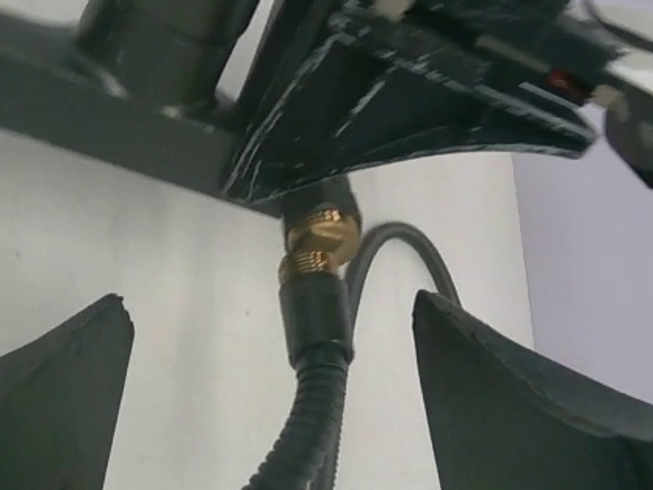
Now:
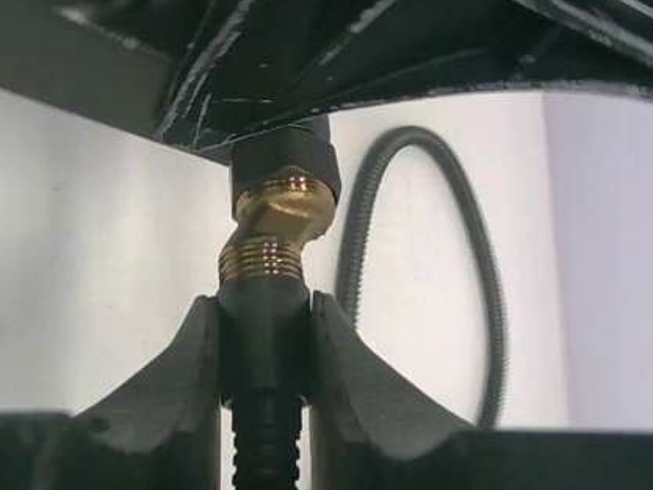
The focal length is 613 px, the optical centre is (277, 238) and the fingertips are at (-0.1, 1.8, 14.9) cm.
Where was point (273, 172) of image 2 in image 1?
[312, 209]
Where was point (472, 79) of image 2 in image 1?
[438, 145]
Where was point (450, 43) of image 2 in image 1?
[421, 123]
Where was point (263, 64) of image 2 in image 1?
[297, 138]
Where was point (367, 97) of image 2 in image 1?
[369, 161]
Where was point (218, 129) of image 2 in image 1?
[265, 186]
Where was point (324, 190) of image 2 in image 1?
[351, 220]
